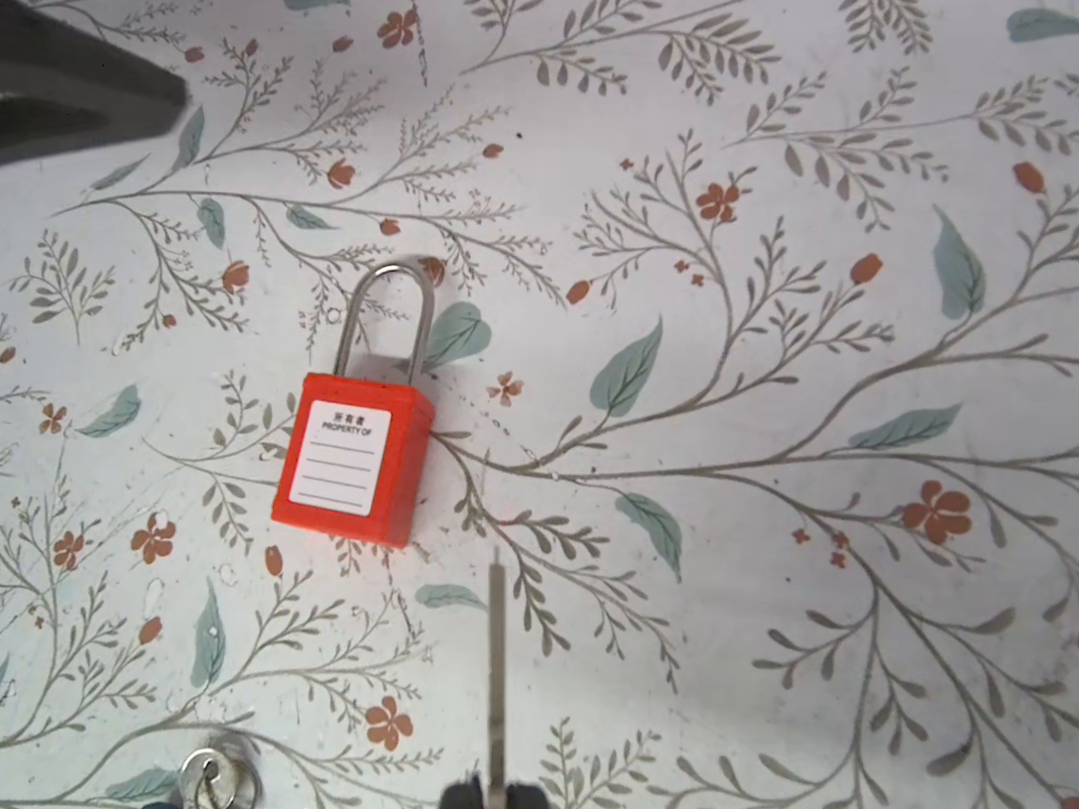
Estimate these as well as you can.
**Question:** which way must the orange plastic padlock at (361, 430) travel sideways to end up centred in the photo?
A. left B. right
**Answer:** B

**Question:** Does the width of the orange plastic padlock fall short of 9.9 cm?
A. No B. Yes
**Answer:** B

